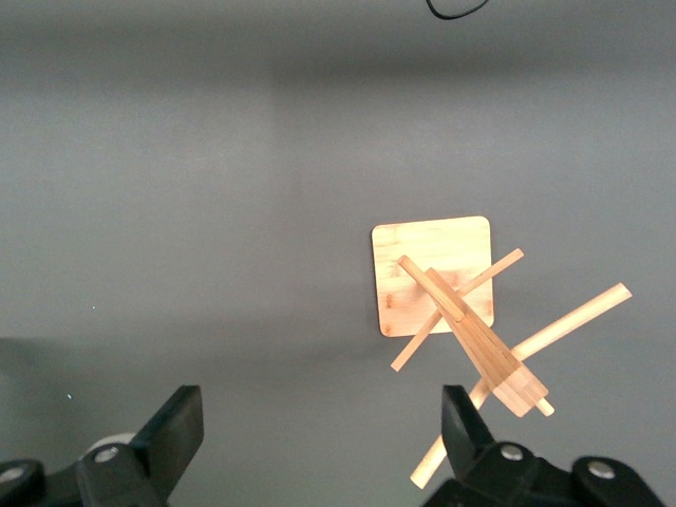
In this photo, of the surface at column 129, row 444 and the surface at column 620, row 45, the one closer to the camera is the surface at column 129, row 444.
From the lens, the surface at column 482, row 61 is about 54 centimeters away.
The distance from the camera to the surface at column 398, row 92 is 55 centimeters.
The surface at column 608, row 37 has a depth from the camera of 53 centimeters.
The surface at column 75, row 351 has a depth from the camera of 62 centimeters.
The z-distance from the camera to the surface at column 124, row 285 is 60 centimeters.
